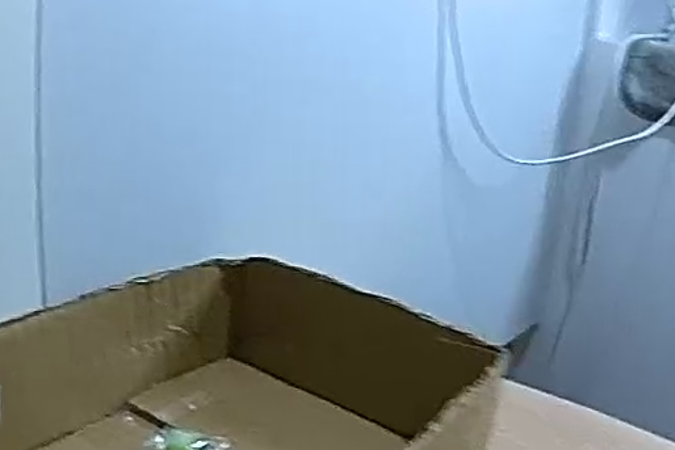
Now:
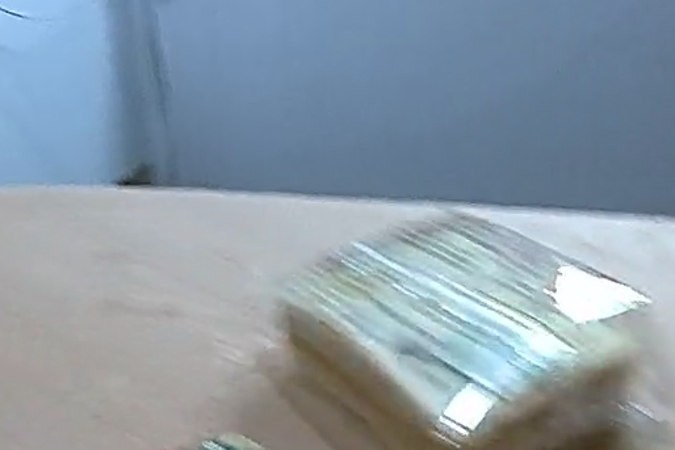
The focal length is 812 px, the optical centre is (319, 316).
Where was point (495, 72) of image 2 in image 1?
out of view
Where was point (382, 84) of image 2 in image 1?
out of view
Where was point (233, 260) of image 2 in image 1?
out of view
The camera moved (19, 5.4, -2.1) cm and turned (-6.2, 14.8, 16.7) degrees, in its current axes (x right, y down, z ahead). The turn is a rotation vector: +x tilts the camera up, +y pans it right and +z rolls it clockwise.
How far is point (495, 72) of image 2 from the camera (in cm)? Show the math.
Match in image 1: out of view, so can't triangulate
Depth by eye ~ 74.8 cm
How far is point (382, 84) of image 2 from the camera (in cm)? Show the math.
Match in image 1: out of view, so can't triangulate
Depth by eye ~ 78.8 cm
